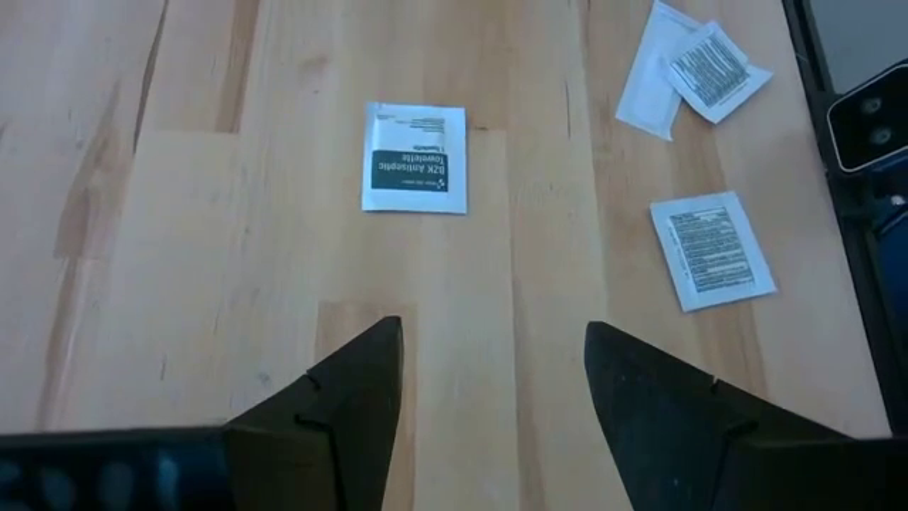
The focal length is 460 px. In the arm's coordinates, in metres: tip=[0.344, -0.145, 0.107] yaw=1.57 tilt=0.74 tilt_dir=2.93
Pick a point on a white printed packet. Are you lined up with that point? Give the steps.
White printed packet: pixel (414, 148)
Spot straight below the gripper: (441, 383)
Offset right in the picture: about -0.016 m
Offset up in the picture: about 0.110 m
Picture right, in the arm's axes = (cos(yaw), sin(yaw)) = (cos(1.57), sin(1.57)) = (0.001, 1.000)
Picture up, in the arm's axes = (-sin(yaw), cos(yaw)) = (-1.000, 0.001)
Move = offset right * picture right + offset up * picture up = -0.016 * (0.001, 1.000) + 0.110 * (-1.000, 0.001) = (-0.110, -0.016) m
Target = tip + move = (0.344, -0.145) + (-0.110, -0.016) = (0.234, -0.161) m
Length of the move = sqrt((-0.110)^2 + (-0.016)^2) = 0.111 m
Lined up (within 0.02 m)? 0.111 >= 0.02, so no
